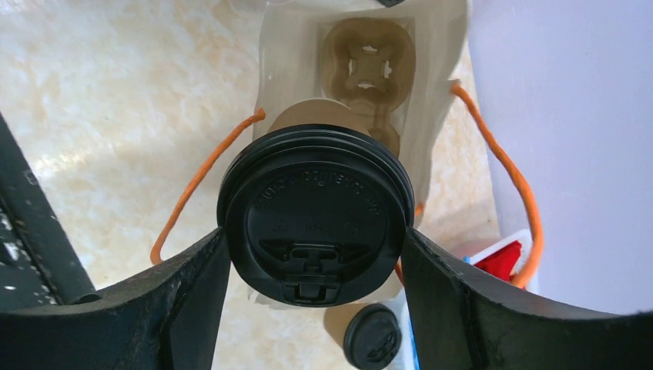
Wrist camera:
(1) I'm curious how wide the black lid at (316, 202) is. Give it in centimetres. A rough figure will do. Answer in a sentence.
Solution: The span of the black lid at (316, 202) from edge to edge is 8 cm.
